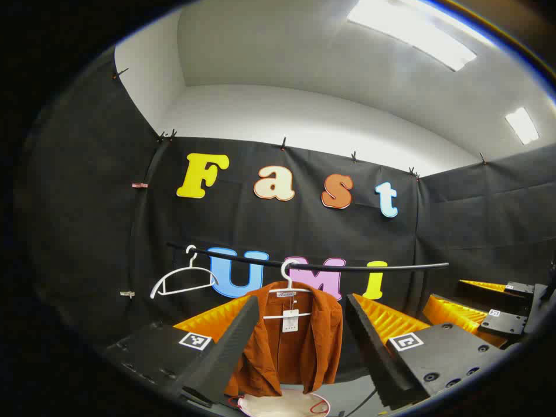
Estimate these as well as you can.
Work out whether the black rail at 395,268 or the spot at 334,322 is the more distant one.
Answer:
That's the spot at 334,322.
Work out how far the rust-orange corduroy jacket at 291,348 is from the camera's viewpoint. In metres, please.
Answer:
I'd estimate 0.394 m.
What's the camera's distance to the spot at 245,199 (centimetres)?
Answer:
98.9 cm or so.
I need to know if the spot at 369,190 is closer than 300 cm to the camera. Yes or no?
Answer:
Yes
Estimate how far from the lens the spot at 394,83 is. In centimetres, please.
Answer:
Its depth is about 142.4 cm.
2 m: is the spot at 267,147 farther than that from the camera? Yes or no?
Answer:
No
